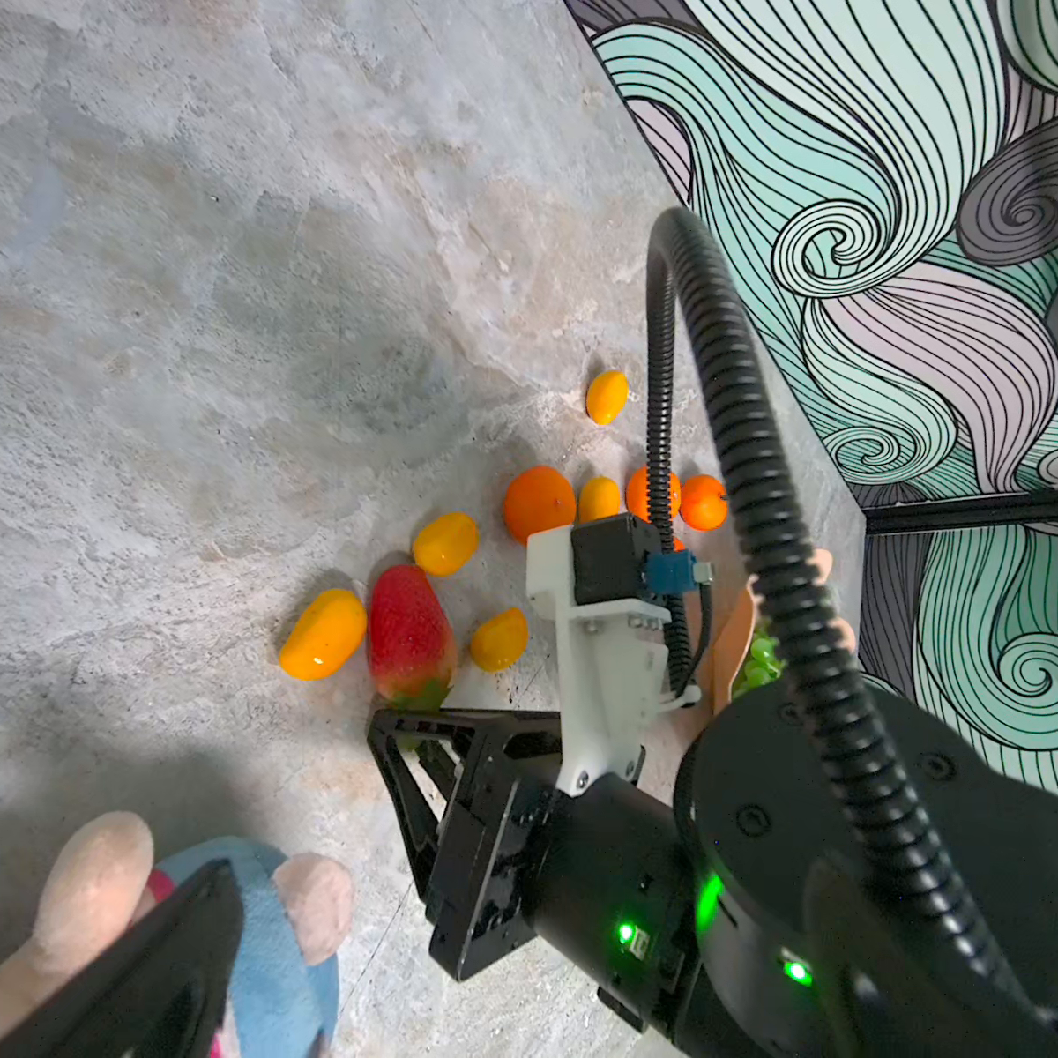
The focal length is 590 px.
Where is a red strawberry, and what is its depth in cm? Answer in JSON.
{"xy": [412, 644], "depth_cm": 25.7}
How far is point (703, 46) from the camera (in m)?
0.462
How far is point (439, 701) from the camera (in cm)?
26.6
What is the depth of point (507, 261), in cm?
35.8
